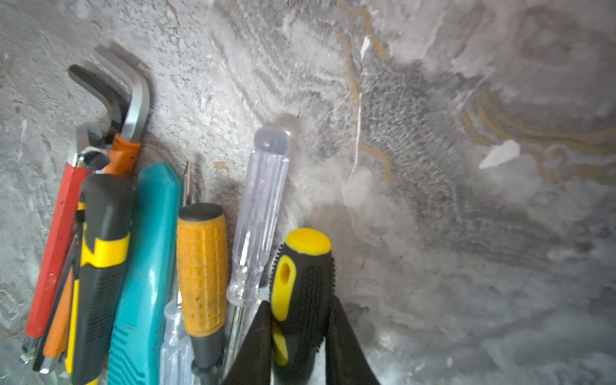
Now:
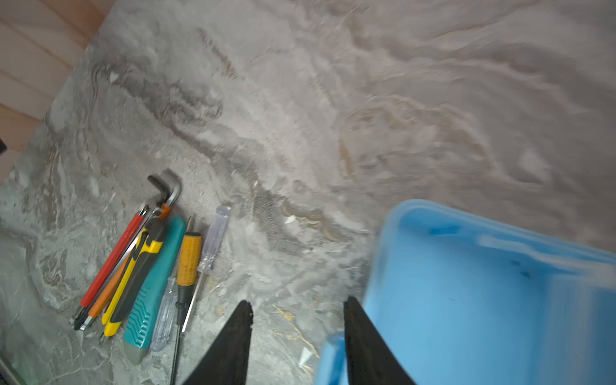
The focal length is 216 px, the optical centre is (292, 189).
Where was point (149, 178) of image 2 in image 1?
[74, 74]
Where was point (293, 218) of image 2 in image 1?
[512, 148]
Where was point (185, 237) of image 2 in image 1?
[180, 223]
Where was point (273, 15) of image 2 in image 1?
out of view
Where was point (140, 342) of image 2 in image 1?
out of view
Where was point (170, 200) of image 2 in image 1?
[132, 126]
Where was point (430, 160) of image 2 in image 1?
out of view
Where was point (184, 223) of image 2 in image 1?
[176, 181]
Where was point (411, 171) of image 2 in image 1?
out of view
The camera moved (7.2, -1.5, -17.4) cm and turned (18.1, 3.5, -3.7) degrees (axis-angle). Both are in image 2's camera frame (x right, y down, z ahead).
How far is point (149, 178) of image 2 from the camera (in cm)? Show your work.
Match in image 1: (74, 74)
Lens distortion: small, but non-square pixels can throw off triangulation
Depth ≈ 29.8 cm
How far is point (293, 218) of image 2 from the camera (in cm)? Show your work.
Match in image 1: (512, 148)
Lens distortion: small
With the camera's turn undone = (512, 148) rotated by (-18.1, -3.5, 3.7) degrees = (487, 230)
Shift in x = 487 - 293 = 194 px
Pixels from centre = 487 - 292 = 195 px
Depth = (focal length * move right - pixels from centre * move ahead) / shift = (216 * 7.2 - 195 * (-17.4)) / 194 = (1555.2 - (-3393)) / 194 = 4948.2 / 194 = 25.5 cm
